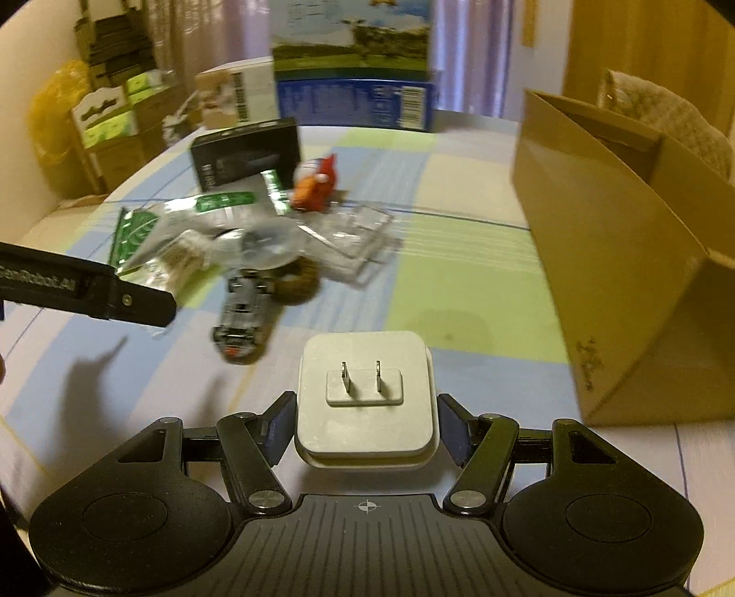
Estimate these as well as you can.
Question: If the black box located at [225, 156] were pushed a little toward the left edge of the frame, would it get farther from the centre?
A) no B) yes
Answer: B)

Question: Taking x to grow rightward, would the offset dx = x_centre - x_object for the cardboard box located at [631, 220] be negative or positive?
A) negative B) positive
Answer: A)

